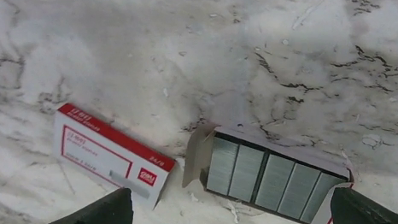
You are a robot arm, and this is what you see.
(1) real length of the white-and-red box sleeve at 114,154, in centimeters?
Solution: I'd put the white-and-red box sleeve at 114,154 at 6.9 cm.
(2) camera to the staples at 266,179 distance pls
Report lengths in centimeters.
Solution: 16.8 cm or so.
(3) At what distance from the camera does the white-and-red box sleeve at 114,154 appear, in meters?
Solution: Somewhere near 0.184 m.
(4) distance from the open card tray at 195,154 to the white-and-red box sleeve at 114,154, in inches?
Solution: 1.8 in or so.
